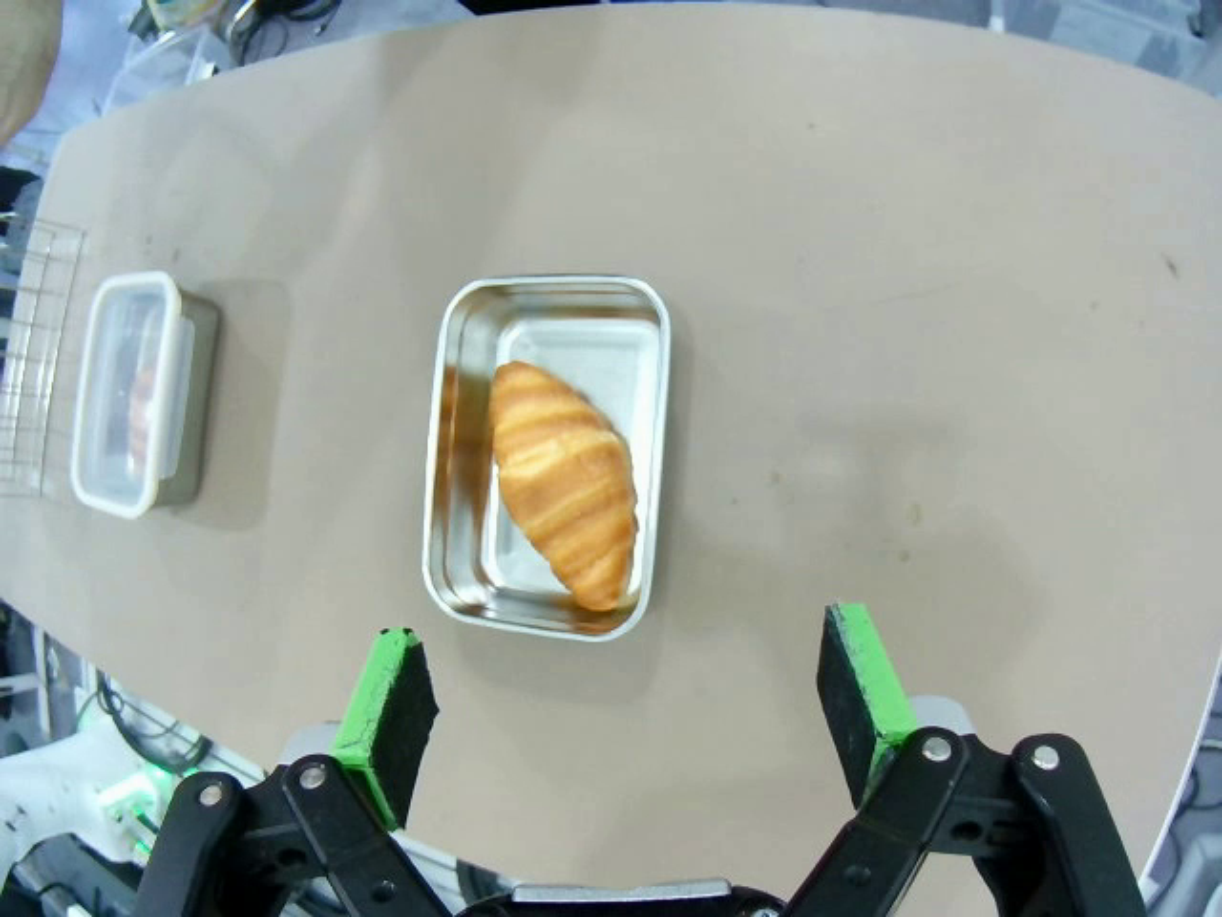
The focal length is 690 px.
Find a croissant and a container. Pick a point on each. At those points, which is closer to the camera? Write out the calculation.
Croissant: pixel (562, 459), depth ≈ 34.9 cm
Container: pixel (596, 333), depth ≈ 39.3 cm
Compare the depths: 34.9 < 39.3
Closer to the camera: croissant
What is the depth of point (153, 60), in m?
1.590
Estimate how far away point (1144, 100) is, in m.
0.295
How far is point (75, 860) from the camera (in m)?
0.691
